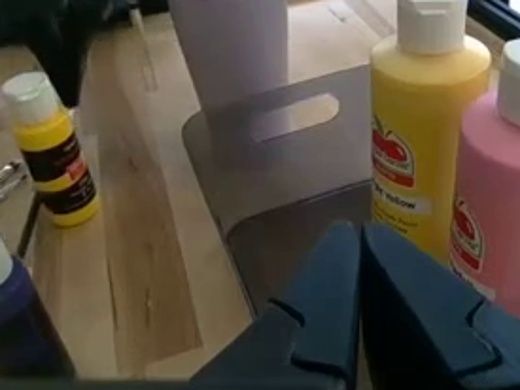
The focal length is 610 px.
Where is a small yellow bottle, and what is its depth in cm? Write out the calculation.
Position in the image: (44, 131)
Opposite edges: (20, 74), (82, 223)
Size in pixels = √((82 − 20)² + (223 − 74)²) = 161 px
Real size ≈ 10.2 cm
Depth = focal length × real size ÷ size in pixels = 610 × 10.2 ÷ 161 = 38.6 cm
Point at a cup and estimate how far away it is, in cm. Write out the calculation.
Position in the image: (212, 35)
Opposite edges: (180, 41), (286, 11)
Size in pixels = √((286 − 180)² + (41 − 11)²) = 110 px
Real size ≈ 6.9 cm
Depth = focal length × real size ÷ size in pixels = 610 × 6.9 ÷ 110 = 38.3 cm
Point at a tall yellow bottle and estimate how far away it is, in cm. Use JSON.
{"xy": [432, 63], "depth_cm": 24.1}
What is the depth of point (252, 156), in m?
0.37
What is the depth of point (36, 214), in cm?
40.9
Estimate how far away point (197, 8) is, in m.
0.36
